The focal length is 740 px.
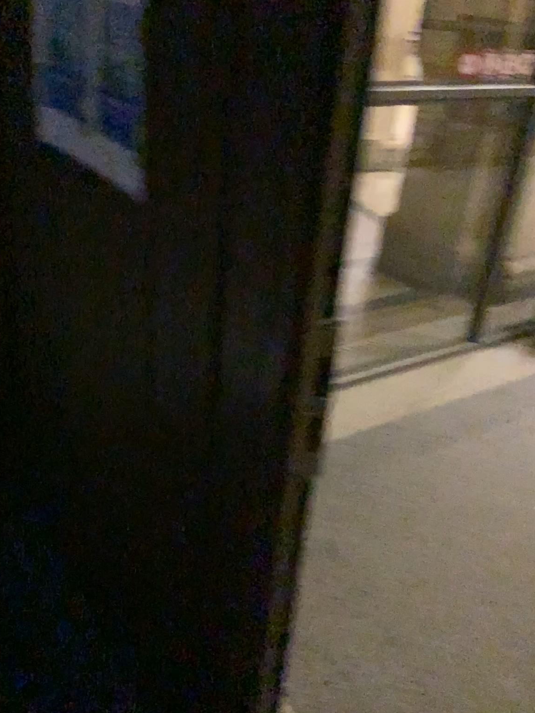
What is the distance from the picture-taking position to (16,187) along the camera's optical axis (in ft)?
5.10

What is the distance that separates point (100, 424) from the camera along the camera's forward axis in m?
1.39

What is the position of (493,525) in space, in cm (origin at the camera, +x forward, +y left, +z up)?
(232, -70, -53)

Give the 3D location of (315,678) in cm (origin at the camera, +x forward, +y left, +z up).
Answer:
(177, -11, -76)

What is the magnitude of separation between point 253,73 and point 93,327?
69 cm

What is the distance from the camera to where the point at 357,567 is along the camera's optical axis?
6.90 feet

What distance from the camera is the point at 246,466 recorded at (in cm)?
95

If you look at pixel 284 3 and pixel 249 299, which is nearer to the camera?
pixel 284 3

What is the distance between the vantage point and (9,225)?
1.65 metres

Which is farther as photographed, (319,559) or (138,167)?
(319,559)

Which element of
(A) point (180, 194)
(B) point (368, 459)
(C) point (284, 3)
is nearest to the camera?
(C) point (284, 3)

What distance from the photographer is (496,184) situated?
3803 millimetres

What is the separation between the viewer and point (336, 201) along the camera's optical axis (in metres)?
0.72

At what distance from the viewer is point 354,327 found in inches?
138

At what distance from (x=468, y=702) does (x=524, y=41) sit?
292 centimetres

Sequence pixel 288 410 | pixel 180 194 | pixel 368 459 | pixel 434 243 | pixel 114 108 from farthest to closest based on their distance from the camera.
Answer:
pixel 434 243
pixel 368 459
pixel 114 108
pixel 180 194
pixel 288 410

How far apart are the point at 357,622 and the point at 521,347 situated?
1974 millimetres

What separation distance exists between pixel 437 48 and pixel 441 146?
1.63 feet

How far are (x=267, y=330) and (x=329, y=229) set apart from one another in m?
0.15

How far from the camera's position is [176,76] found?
89cm

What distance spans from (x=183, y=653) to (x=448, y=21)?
342 centimetres

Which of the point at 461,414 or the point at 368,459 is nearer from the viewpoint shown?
the point at 368,459

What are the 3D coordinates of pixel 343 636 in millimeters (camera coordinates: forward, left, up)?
(1886, -193, -710)
